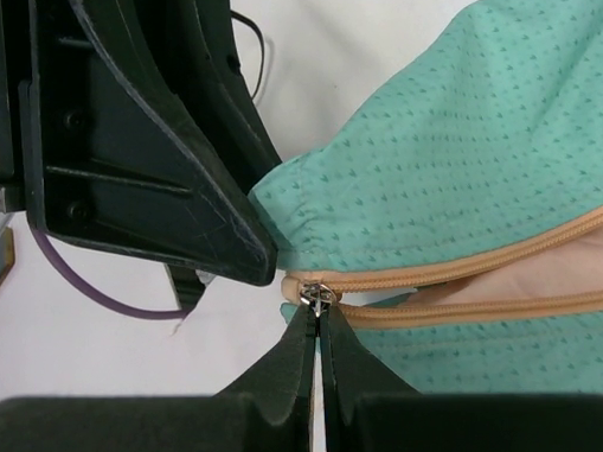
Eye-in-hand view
Q: what depth is the orange zipper tape located at (498, 253) at
Reply in plain English.
A: Its depth is about 18.4 cm.
Q: point (559, 16) further than 10 cm from cam
True or false?
A: True
Q: Check which of point (565, 44) and point (383, 183) is farther from the camera. Reply in plain English.
A: point (565, 44)
Q: Tell me the distance from the viewpoint to point (95, 272). Reply in plain English.
A: 49.9 cm or so.
Q: Answer this for the image: point (244, 337) closer to the camera than point (582, 358)? True or false?
A: False
Q: Camera distance of point (437, 115)? Reply in plain English.
A: I'd estimate 18.6 cm.
